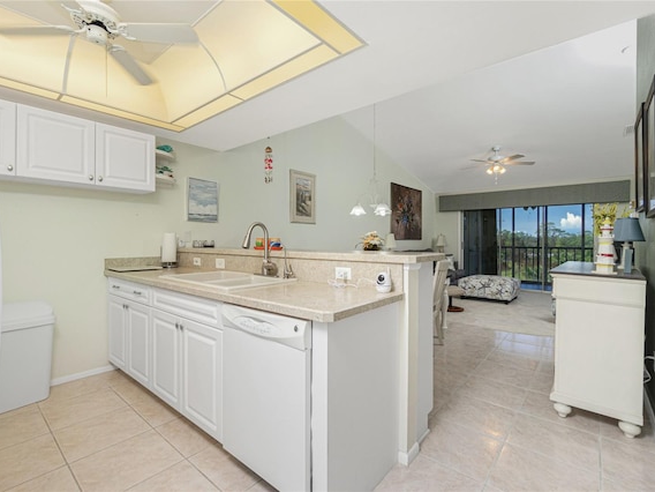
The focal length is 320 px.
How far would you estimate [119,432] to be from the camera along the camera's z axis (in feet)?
6.52

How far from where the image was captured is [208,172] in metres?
3.68

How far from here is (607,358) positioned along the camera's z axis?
6.55 feet

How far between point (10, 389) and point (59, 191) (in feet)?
5.03

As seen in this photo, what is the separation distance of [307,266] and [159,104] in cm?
208

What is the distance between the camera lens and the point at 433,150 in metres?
6.52

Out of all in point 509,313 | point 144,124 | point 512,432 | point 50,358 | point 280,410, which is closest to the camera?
point 280,410

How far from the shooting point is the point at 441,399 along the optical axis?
244cm

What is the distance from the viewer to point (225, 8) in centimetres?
219

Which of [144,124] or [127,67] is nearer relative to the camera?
[127,67]

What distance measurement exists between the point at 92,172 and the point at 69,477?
6.83 ft

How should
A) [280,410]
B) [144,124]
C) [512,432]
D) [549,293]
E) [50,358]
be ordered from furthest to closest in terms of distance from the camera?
[549,293] > [144,124] > [50,358] > [512,432] > [280,410]

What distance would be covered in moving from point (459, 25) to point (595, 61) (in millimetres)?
3280

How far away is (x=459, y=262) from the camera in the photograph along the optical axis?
8603 mm

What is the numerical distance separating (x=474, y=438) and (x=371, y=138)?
18.6 feet

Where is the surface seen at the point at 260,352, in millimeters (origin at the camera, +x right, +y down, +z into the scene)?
(-308, 487, 1458)

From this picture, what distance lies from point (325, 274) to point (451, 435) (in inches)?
49.4

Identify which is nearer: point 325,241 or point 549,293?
point 325,241

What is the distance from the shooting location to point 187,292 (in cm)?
190

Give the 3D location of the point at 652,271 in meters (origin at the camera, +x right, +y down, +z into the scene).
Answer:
(2.25, 0.18, 2.22)

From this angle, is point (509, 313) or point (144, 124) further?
point (509, 313)

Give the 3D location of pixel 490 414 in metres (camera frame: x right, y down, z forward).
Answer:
(1.13, 1.17, 2.22)

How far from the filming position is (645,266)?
2.57 meters
